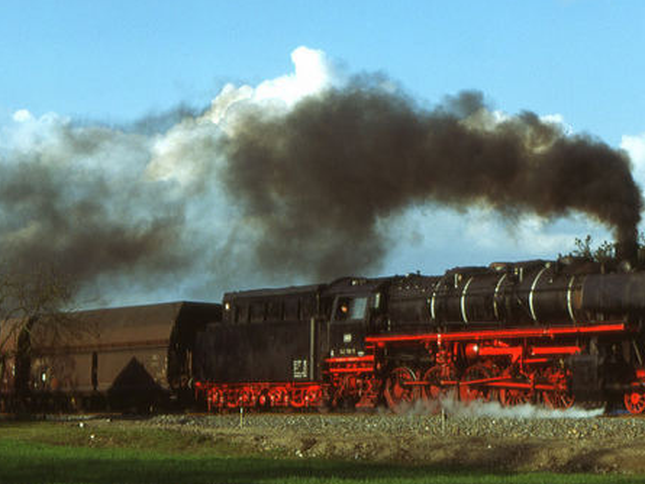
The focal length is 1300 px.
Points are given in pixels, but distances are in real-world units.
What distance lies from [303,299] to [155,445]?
13903 mm

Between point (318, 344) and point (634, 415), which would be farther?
point (318, 344)

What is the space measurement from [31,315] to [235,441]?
82.8ft

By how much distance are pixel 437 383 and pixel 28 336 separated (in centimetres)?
2496

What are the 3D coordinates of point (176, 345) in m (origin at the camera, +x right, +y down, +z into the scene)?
(-5.81, 4.12, 51.50)

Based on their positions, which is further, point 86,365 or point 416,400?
point 86,365

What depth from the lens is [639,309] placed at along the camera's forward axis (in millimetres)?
34805

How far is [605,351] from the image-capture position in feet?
119

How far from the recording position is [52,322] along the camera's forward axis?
188 feet

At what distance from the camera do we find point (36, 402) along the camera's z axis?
201 feet

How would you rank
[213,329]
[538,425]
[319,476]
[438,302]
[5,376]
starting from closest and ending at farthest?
[319,476] < [538,425] < [438,302] < [213,329] < [5,376]

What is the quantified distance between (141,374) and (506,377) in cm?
1906

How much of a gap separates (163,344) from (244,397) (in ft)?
15.5

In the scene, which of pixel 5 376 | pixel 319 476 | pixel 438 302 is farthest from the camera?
pixel 5 376

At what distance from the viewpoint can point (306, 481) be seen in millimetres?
22023

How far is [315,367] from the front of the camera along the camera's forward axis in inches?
1791

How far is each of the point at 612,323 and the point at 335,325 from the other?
12.0 metres

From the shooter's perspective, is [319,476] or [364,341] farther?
[364,341]

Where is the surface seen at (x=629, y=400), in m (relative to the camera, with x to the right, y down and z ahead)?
(8.68, 4.49, 36.44)

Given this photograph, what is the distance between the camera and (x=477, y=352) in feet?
130

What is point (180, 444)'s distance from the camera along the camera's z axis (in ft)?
108

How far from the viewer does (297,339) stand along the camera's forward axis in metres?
46.1

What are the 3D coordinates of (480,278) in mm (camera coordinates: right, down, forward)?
(4923, 1154, 40317)
